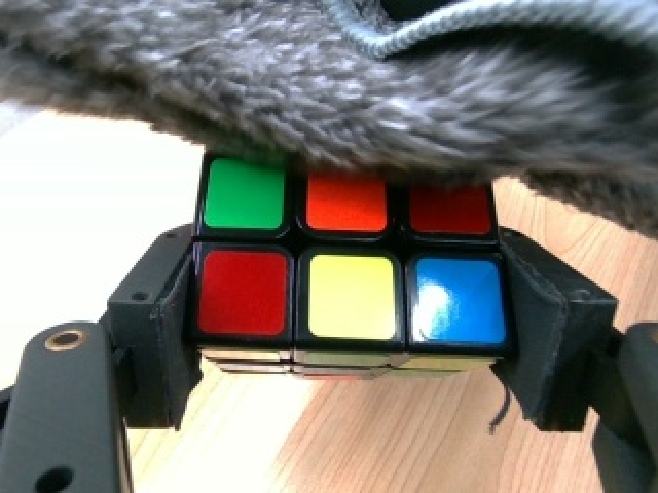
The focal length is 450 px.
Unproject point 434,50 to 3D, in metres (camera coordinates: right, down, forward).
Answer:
(0.019, -0.035, 0.081)

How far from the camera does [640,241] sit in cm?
21.5

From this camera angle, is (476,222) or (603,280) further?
(603,280)

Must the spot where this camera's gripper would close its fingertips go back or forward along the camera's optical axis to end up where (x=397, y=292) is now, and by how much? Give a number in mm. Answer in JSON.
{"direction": "back", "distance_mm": 27}

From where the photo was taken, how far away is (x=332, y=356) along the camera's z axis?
3.34 inches

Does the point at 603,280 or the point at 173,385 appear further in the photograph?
the point at 603,280

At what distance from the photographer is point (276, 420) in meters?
0.181

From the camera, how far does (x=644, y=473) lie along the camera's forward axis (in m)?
0.065

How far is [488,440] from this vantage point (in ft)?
0.543

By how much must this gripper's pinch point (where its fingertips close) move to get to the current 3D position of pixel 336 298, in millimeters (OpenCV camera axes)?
(1, 2, -29)

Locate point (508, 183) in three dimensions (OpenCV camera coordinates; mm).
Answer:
(97, -34, 252)

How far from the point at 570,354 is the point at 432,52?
0.057 meters

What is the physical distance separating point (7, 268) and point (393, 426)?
0.849ft

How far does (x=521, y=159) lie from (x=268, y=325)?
5.1cm

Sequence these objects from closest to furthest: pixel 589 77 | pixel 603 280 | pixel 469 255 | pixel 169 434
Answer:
pixel 589 77, pixel 469 255, pixel 169 434, pixel 603 280

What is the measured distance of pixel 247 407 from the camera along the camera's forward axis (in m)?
0.186

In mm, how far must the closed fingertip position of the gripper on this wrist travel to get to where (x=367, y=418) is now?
88

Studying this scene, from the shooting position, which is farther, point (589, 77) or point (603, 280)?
point (603, 280)

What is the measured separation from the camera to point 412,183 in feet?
0.306

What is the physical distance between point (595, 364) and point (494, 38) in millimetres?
59

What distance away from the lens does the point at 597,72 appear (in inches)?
2.62

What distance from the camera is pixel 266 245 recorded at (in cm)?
8.8

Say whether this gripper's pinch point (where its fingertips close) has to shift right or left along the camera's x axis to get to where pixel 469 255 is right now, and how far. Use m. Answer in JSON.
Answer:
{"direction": "right", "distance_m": 0.028}

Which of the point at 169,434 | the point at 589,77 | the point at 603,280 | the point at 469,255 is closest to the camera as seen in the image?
the point at 589,77

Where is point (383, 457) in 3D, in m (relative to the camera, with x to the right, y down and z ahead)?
(0.020, 0.078, 0.166)

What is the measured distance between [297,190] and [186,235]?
0.085 ft

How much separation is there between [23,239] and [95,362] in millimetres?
288
